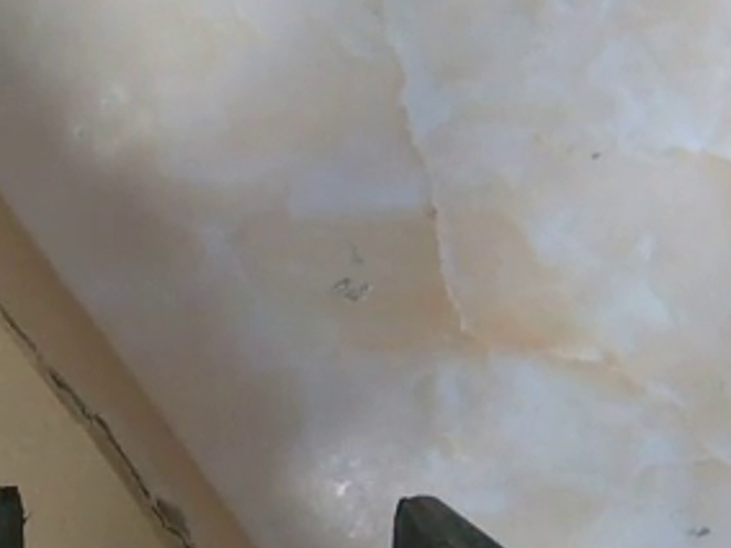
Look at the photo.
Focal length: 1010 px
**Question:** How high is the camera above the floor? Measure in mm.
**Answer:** around 188 mm

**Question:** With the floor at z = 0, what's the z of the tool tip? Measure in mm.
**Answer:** around 52 mm

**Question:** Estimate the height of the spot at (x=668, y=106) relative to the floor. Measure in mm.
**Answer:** around 0 mm

